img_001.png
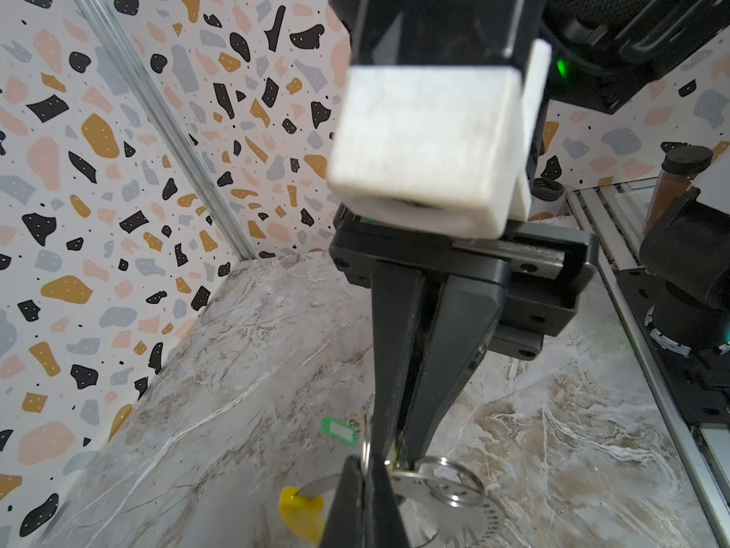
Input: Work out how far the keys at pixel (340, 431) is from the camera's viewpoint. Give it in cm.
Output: About 36.6 cm
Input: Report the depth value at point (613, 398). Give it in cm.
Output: About 32.9 cm
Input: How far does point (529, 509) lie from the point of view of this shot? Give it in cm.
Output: About 28.0 cm
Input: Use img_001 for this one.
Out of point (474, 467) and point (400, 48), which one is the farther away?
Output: Point (474, 467)
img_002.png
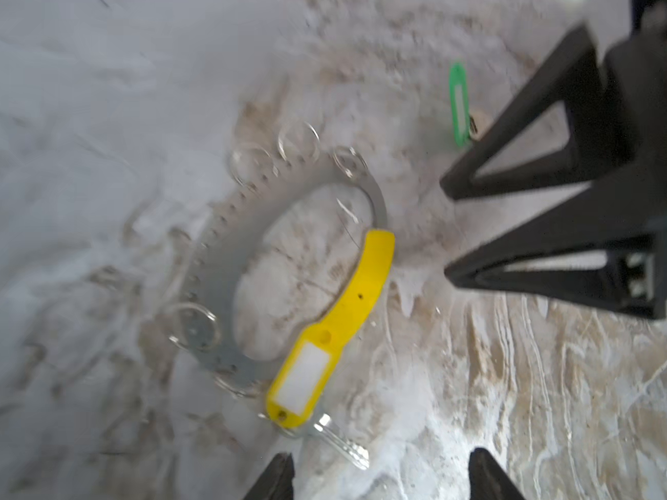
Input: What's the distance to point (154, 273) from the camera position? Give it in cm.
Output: About 18.1 cm
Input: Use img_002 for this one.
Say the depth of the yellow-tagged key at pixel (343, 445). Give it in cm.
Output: About 16.3 cm
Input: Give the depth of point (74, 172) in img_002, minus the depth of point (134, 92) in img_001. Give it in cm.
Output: -42.9 cm
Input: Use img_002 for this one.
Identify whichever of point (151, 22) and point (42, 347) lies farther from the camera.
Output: Point (151, 22)
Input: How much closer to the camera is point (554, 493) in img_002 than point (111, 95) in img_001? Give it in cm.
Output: 41.8 cm
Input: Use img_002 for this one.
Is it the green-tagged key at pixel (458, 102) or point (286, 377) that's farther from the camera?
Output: The green-tagged key at pixel (458, 102)
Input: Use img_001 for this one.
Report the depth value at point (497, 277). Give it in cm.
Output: About 11.2 cm
